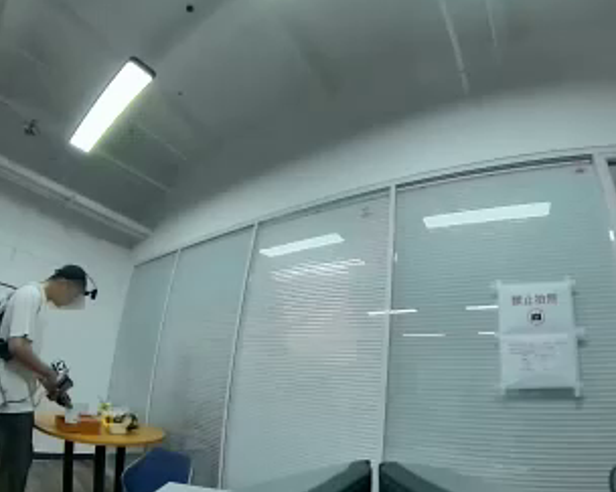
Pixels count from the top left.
Q1. Find the distance between the surface at (102,296) and the camera.
A1. 3.65 metres

Q2. Is the surface at (412,288) nearer to the camera than the surface at (485,363), or the other way round?
A2. The surface at (485,363)

Q3. Tell me the distance between the camera and the surface at (388,124).
A3. 2.10 metres

Q4. Tell me how far into the scene the orange table at (100,430) sits, measured from the camera.
A4. 1.79 metres

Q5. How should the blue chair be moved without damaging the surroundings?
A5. It should be held firmly by its frame or backrest and moved slowly, keeping it clear of the glass panels and the table.

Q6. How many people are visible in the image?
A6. There is one person visible.

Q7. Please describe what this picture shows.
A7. The picture shows an indoor space with a long wall of glass panels, where a person in a cap and a light T-shirt stands at a small round table holding several items.

